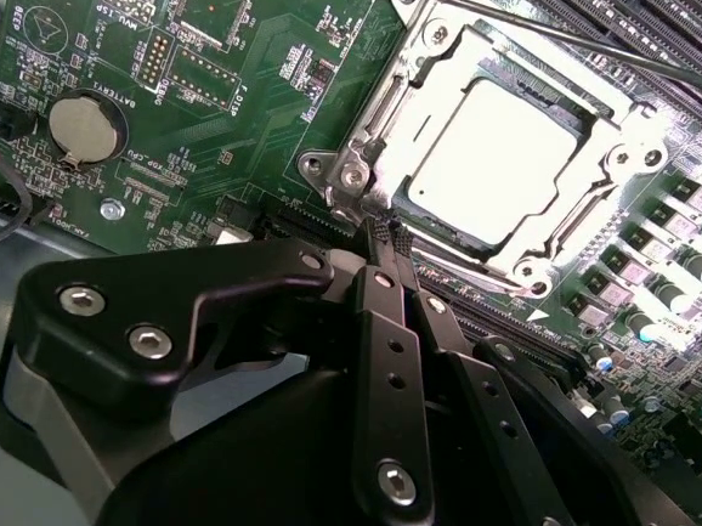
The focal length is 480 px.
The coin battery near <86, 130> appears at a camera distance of 14.2 cm.
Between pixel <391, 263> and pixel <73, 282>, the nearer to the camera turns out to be pixel <73, 282>.
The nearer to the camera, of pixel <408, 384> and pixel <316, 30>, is pixel <408, 384>.
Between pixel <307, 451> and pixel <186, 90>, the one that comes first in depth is pixel <307, 451>.
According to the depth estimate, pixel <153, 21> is 13.4 cm from the camera.
